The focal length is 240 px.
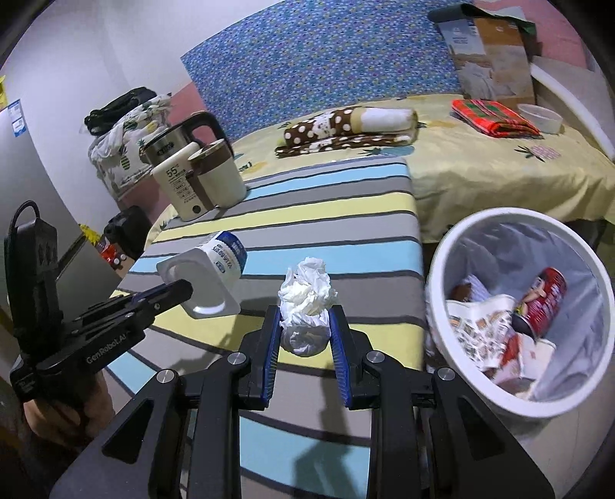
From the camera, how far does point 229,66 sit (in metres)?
1.130

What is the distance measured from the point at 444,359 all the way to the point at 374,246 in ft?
0.473

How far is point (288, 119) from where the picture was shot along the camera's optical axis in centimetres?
136.0

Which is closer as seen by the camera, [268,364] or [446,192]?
[268,364]

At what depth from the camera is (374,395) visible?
0.063m

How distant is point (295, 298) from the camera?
119mm

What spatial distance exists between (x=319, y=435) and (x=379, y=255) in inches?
7.33

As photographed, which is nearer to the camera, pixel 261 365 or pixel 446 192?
pixel 261 365

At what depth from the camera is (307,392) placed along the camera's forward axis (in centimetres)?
16.5

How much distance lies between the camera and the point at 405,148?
593mm

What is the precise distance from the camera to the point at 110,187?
1055 millimetres

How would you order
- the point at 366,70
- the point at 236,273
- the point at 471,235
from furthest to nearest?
the point at 366,70, the point at 471,235, the point at 236,273

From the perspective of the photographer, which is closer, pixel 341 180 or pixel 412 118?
pixel 341 180

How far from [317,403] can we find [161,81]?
6.094ft

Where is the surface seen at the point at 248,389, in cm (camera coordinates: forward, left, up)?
(6.8, 1.7, -4.4)

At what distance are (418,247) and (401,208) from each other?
0.075 meters

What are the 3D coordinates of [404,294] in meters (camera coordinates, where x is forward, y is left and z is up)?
(0.200, -0.095, -0.037)

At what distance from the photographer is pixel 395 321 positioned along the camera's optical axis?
185mm

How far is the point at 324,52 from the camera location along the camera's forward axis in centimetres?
99.1

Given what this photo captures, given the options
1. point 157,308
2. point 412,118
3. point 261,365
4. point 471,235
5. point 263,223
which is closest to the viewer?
point 261,365

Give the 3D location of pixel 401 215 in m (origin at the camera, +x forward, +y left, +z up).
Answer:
(0.279, -0.128, 0.049)

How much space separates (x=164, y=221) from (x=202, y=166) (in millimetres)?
565

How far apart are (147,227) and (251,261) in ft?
3.780
